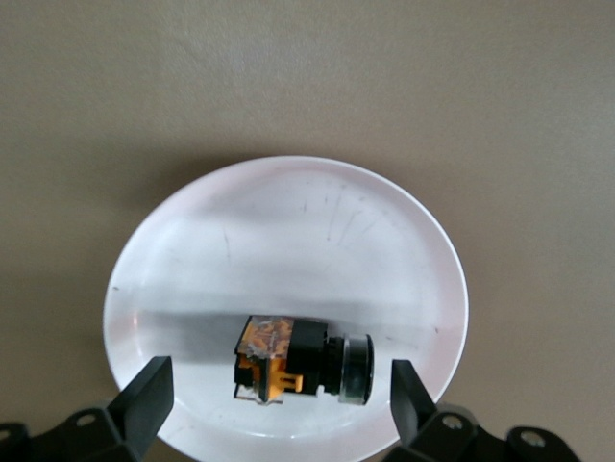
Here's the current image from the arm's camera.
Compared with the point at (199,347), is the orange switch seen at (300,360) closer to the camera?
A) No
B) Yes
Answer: B
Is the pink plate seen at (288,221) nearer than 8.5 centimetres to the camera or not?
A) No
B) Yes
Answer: A
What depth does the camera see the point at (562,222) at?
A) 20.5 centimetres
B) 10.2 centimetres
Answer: A
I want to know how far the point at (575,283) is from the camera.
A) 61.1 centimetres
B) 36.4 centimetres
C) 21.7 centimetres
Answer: C
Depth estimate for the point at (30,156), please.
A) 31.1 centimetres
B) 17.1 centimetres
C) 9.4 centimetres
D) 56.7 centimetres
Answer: B
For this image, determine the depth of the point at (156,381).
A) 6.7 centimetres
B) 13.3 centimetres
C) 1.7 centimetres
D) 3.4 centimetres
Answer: B
